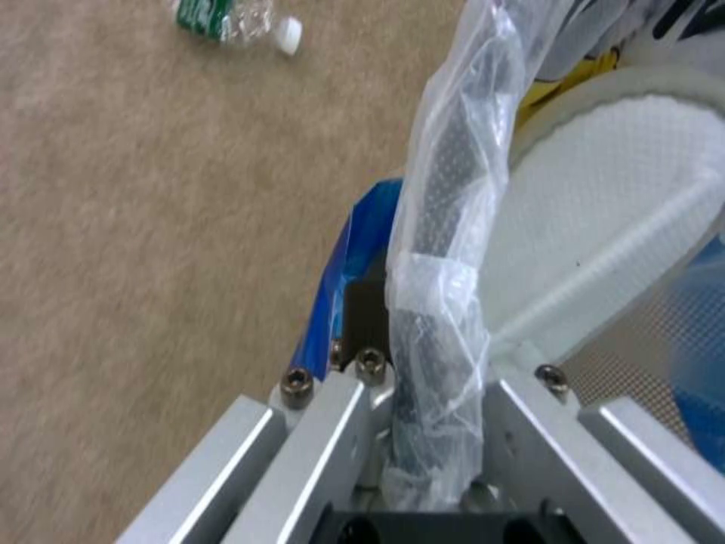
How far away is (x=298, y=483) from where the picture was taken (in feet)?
0.210

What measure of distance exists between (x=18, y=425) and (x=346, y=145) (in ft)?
1.218

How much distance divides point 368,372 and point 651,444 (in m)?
0.061

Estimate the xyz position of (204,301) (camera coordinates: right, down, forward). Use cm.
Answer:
(-15.8, 1.9, 36.6)

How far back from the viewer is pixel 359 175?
438 mm

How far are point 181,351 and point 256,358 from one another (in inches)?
2.75

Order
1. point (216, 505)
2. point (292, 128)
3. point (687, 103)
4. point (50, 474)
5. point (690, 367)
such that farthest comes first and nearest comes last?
1. point (292, 128)
2. point (50, 474)
3. point (690, 367)
4. point (687, 103)
5. point (216, 505)

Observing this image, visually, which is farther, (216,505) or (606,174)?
(606,174)

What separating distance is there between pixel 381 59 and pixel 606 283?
15.90 inches

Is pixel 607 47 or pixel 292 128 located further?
pixel 292 128

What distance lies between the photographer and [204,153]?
1.325 feet

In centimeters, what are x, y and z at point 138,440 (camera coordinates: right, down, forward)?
(-20.0, 11.1, 32.5)

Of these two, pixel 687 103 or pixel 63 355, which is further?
pixel 63 355

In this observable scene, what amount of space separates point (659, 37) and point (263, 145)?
36.4 cm

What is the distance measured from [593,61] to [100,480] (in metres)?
0.408

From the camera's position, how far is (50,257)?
1.137 ft

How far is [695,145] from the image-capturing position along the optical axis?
0.460ft

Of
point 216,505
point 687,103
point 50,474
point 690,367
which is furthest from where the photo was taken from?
point 50,474

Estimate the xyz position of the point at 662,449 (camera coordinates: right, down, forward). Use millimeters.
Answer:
(57, 25, 70)

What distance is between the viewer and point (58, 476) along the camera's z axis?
1.007 ft

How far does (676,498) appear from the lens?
0.064 meters

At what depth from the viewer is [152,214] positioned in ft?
1.234

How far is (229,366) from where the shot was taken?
1.169 ft
